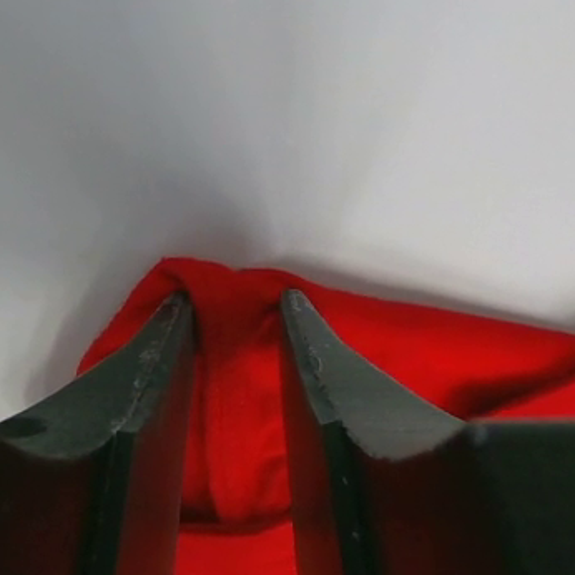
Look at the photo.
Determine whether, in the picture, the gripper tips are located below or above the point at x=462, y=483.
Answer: above
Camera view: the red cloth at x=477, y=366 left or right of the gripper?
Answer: right
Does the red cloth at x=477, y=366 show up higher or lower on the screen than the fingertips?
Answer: lower
